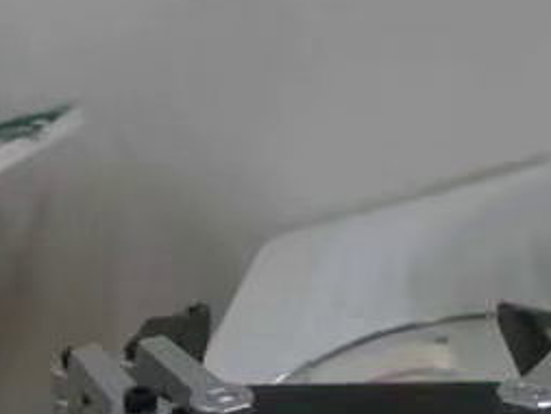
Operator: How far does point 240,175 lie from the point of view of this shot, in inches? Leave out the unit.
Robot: 32
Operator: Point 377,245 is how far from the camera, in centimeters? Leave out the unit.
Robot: 67
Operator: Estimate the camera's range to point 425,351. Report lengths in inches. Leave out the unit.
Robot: 19
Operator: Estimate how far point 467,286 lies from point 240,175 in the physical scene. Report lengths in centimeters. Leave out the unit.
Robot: 33
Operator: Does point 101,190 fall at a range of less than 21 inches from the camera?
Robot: no
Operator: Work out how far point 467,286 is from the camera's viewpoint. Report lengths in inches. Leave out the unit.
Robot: 21
